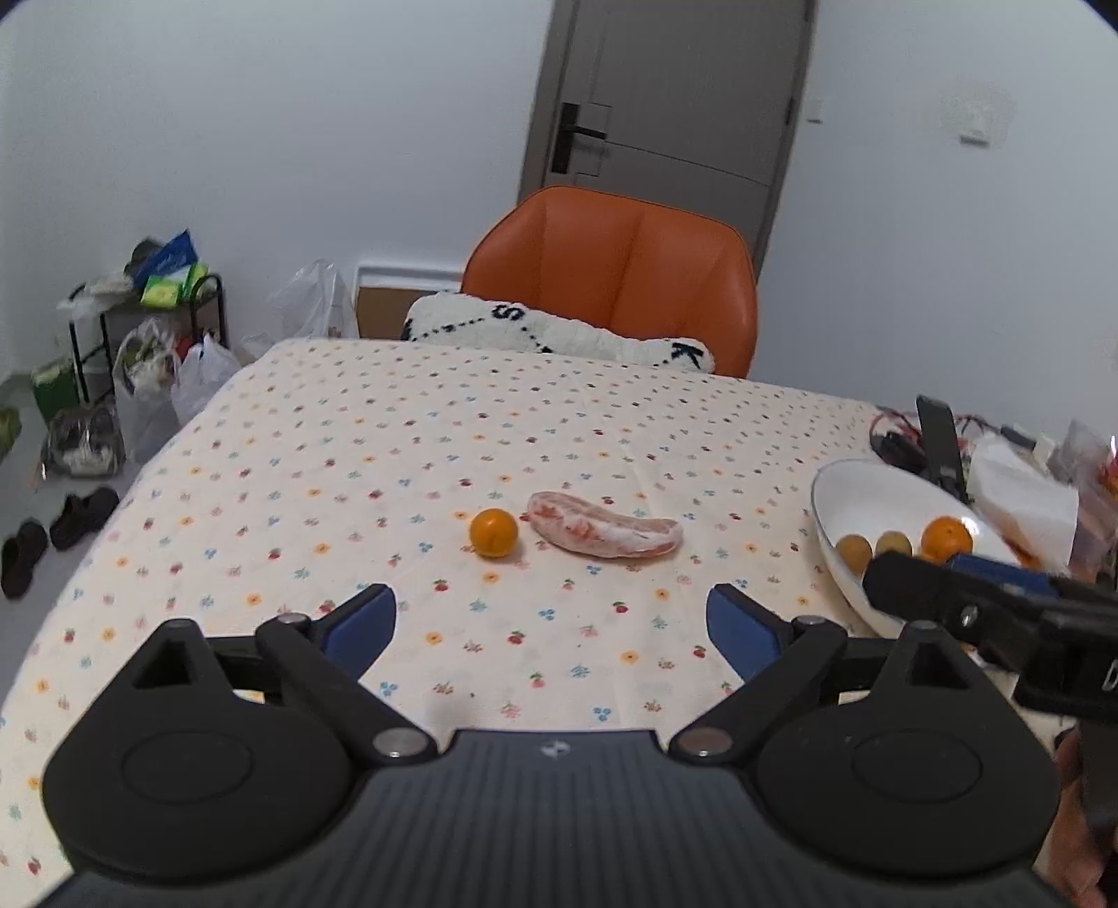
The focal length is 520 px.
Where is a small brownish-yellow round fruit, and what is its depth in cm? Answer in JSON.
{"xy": [495, 528], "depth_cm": 26.2}
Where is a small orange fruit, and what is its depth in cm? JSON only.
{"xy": [945, 537], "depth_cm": 29.4}
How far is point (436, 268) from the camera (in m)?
1.591
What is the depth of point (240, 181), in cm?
130.3
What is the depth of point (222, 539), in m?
0.239
